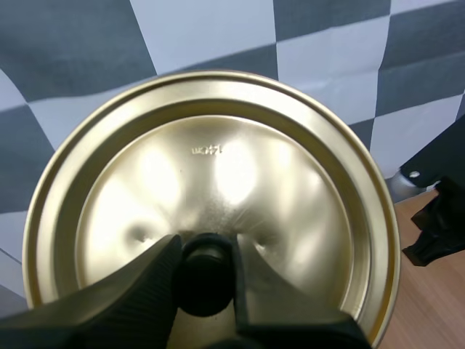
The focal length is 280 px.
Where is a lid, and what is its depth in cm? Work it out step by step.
Position in the image: (228, 153)
Edges: (42, 178), (395, 218)
Size in pixels = sqrt((395 - 42)**2 + (218 - 178)**2) = 355 px
True size ~ 18.2 cm
Depth = focal length * true size / size in pixels = 280 * 18.2 / 355 = 14.4 cm
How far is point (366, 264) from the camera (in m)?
0.146
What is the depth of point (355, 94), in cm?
40.5
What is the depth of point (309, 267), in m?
0.148
